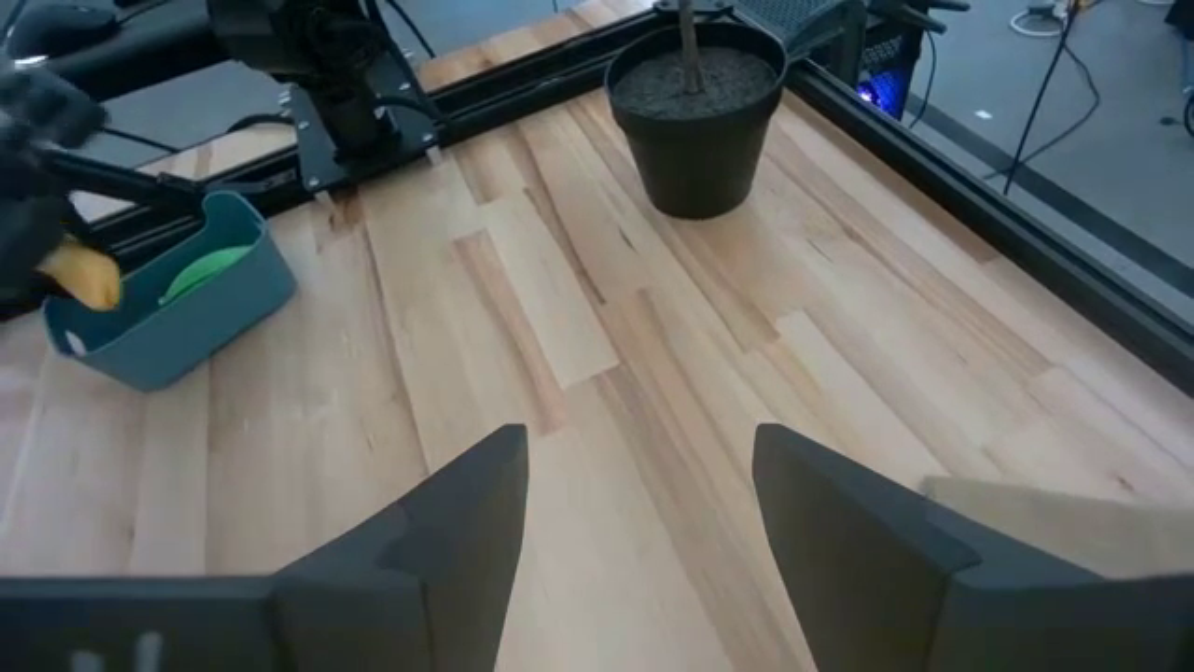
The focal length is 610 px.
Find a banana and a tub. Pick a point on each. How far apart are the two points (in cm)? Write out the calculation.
Banana: at (84, 277), depth ≈ 37.7 cm
Tub: at (178, 327), depth ≈ 40.7 cm
Difference in the image plane ≈ 5.0 cm
Depth difference = 40.7 − 37.7 = 3.0 cm
Straight-line distance = √(difference in the image plane² + depth difference²) = √(5.0² + 3.0²) = 5.8 cm
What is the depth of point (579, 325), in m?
0.41
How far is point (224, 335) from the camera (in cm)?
43.9
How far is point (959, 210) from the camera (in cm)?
40.5
